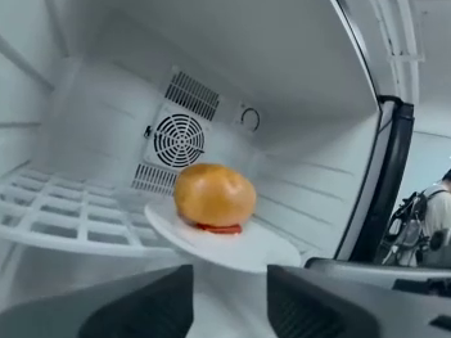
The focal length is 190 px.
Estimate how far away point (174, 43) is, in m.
0.240
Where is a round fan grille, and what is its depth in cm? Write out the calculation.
Location: (179, 136)
Endpoints: (178, 115), (178, 167)
Apparent size = 167 - 115 = 52 px
True size ≈ 7.9 cm
Distance from the camera = focal length · true size / apparent size = 190 · 7.9 / 52 = 28.9 cm
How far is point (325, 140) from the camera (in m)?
0.299
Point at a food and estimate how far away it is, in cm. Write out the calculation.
Location: (216, 198)
Endpoints: (177, 179), (250, 216)
Apparent size = √((250 - 177)² + (216 - 179)²) = 82 px
True size ≈ 6.8 cm
Distance from the camera = focal length · true size / apparent size = 190 · 6.8 / 82 = 15.8 cm
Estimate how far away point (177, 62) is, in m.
0.253
